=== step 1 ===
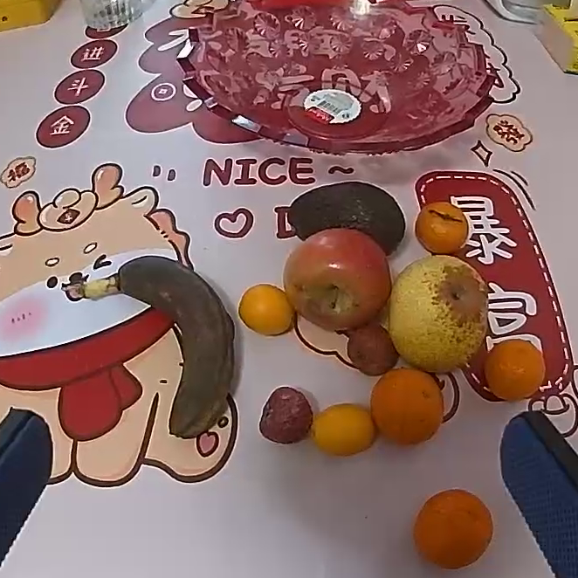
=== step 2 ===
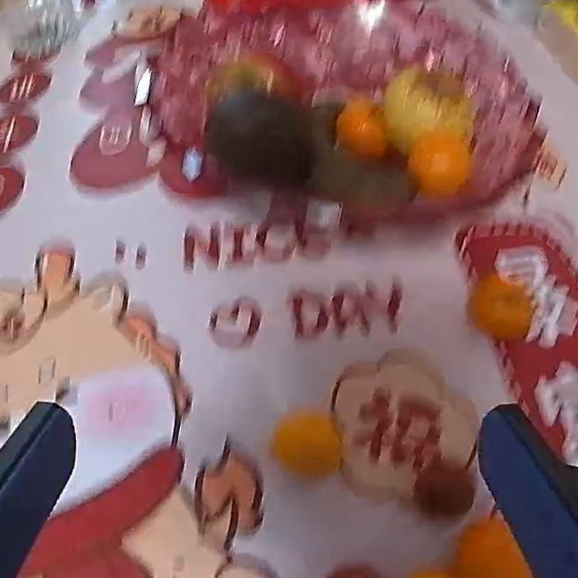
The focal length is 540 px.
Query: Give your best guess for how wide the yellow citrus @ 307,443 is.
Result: 1.3 inches
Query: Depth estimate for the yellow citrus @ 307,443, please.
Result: 9.3 inches
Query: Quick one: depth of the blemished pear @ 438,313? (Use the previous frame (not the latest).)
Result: 11.4 inches
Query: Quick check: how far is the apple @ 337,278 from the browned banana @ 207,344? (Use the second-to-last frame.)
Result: 3.4 inches
